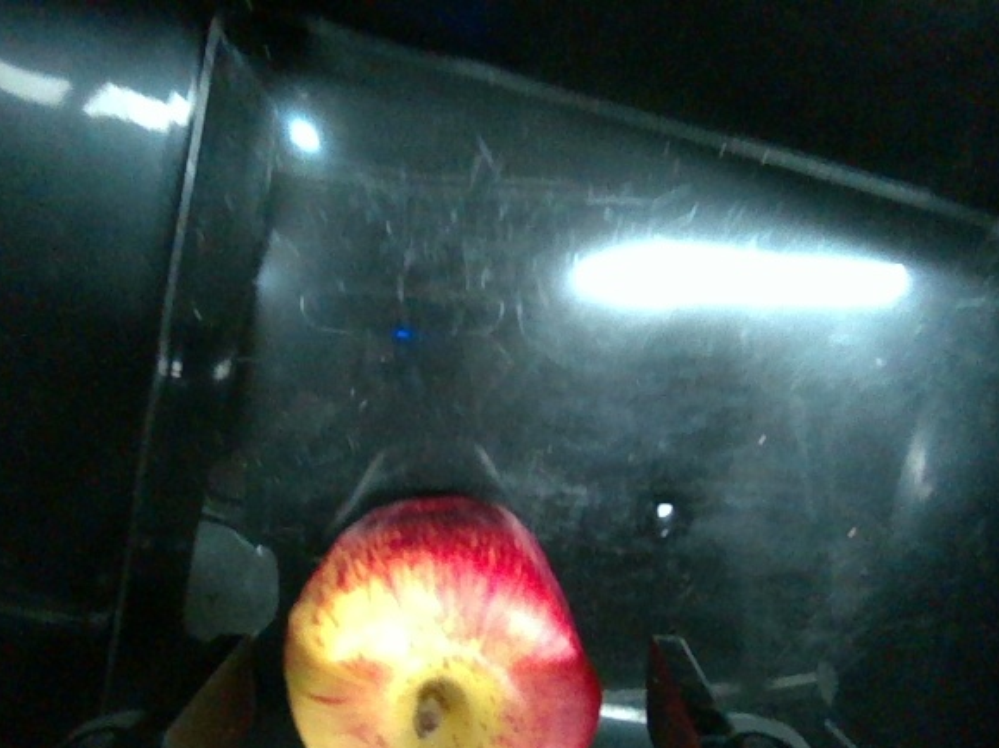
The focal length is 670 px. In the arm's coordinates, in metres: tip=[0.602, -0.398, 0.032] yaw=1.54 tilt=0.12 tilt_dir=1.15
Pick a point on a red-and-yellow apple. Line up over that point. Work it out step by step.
Red-and-yellow apple: pixel (444, 664)
Where the gripper would land: (450, 673)
Error right in the picture ≈ -0.002 m
Error up in the picture ≈ 0.020 m
Picture right, in the arm's axes = (cos(yaw), sin(yaw)) = (cos(1.54), sin(1.54)) = (0.031, 1.000)
Picture up, in the arm's axes = (-sin(yaw), cos(yaw)) = (-1.000, 0.031)
Move = error right × picture right + error up × picture up = -0.002 × (0.031, 1.000) + 0.020 × (-1.000, 0.031) = (-0.020, -0.001) m
Target = tip + move = (0.602, -0.398) + (-0.020, -0.001) = (0.582, -0.399) m
Length of the move = √((-0.020)² + (-0.001)²) = 0.02002 m
Lined up before the move (within 0.02 m)? 0.02002 ≥ 0.02, so no
